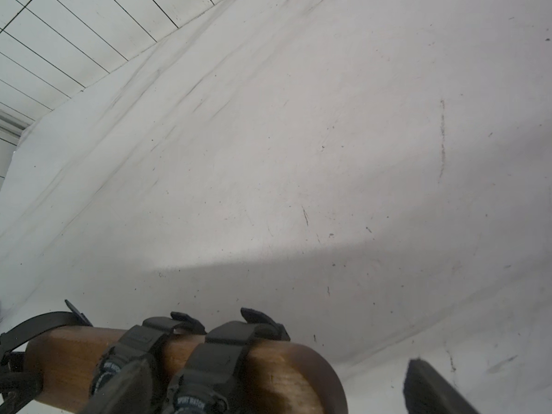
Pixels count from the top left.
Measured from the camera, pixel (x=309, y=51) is 34 cm away.
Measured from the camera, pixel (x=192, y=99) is 43 cm away.
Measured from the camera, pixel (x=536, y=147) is 21 cm away.
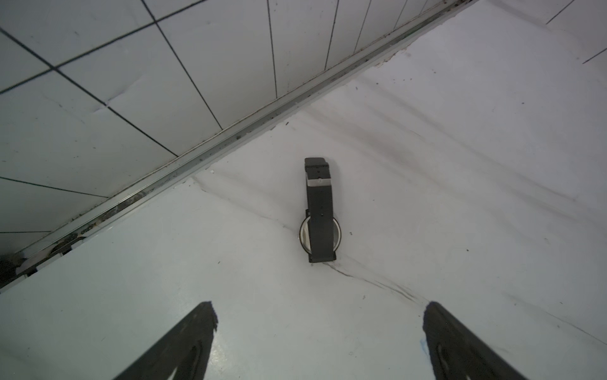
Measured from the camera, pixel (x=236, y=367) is 17 cm away.
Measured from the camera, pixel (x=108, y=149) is 19 cm away.
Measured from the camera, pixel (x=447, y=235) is 22 cm away.
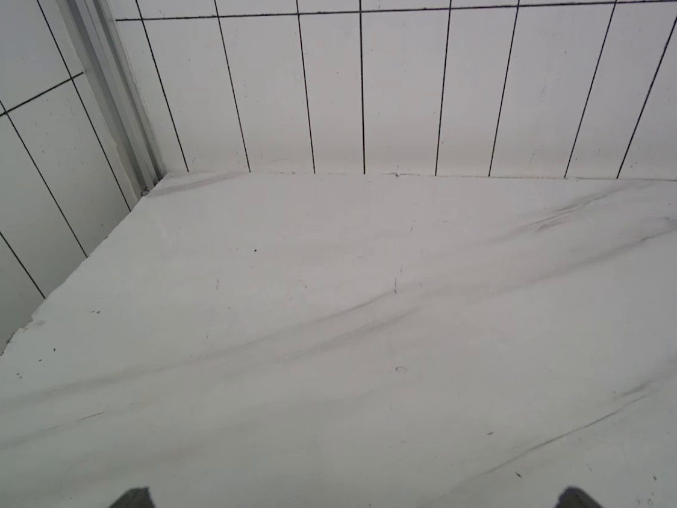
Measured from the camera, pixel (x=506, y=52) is 41 cm away.
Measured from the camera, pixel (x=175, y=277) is 34 cm away.
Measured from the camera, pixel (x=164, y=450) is 23 cm away.
